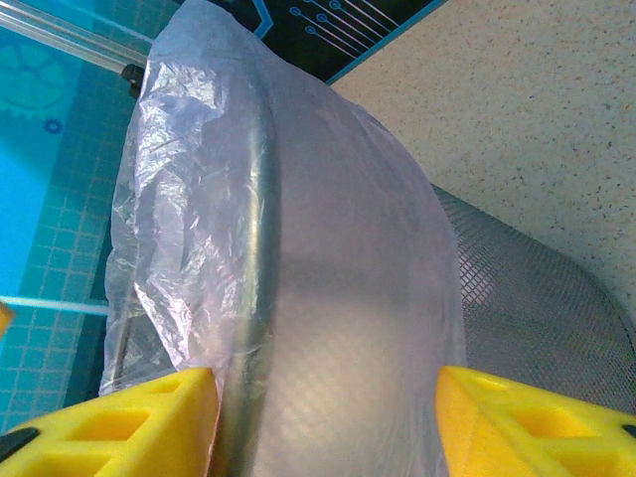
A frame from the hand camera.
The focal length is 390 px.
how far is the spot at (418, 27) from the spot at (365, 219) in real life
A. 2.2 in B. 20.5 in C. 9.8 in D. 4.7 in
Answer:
B. 20.5 in
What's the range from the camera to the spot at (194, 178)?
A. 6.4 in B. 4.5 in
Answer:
B. 4.5 in
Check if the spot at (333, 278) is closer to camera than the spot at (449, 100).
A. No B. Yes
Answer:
B. Yes
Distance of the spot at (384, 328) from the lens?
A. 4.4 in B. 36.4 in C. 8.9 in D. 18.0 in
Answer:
A. 4.4 in
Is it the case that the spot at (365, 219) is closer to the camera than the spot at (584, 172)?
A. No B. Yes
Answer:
B. Yes
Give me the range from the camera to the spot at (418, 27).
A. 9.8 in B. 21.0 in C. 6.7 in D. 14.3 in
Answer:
B. 21.0 in
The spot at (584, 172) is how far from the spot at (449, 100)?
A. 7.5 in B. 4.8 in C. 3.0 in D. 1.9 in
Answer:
A. 7.5 in
